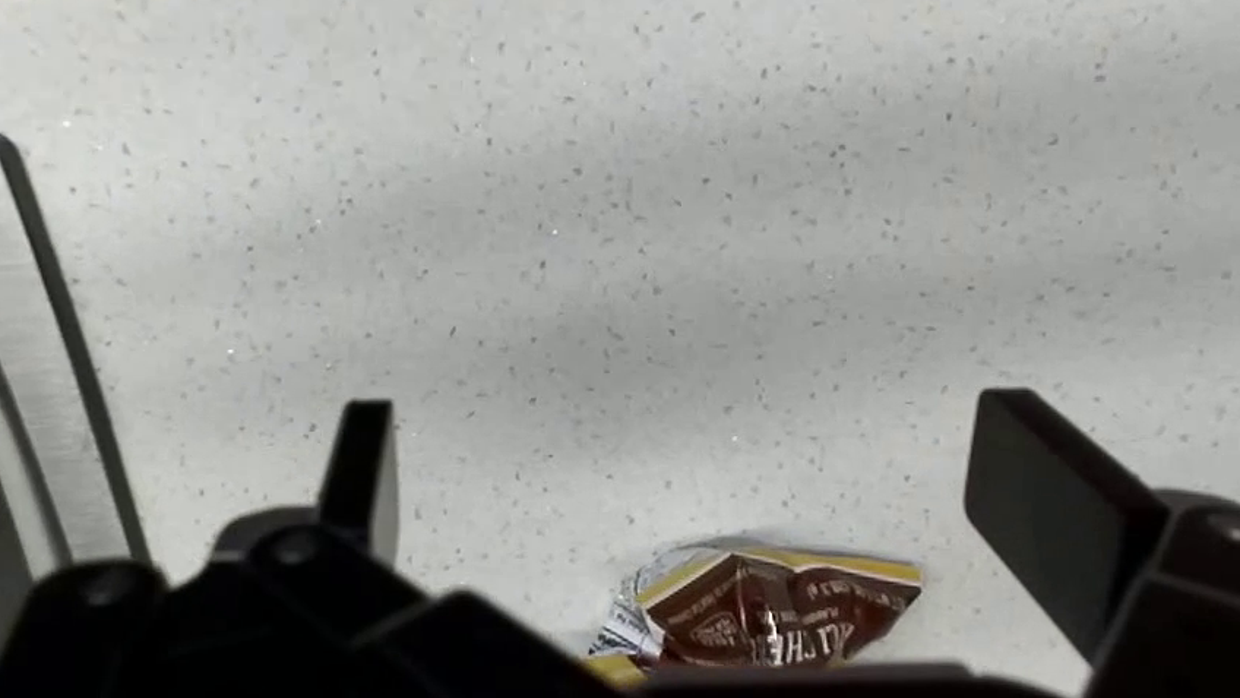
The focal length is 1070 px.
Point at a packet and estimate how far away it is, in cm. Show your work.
Location: (736, 602)
Edge pixels: (608, 615), (920, 591)
Apparent span = √((920 − 608)² + (615 − 591)²) = 313 px
Physical span ≈ 11.6 cm
Distance from the camera = focal length × physical span / apparent span = 1070 × 11.6 / 313 = 39.7 cm
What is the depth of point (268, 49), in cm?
34.9
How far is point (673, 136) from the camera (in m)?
0.356
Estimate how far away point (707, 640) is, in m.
0.367
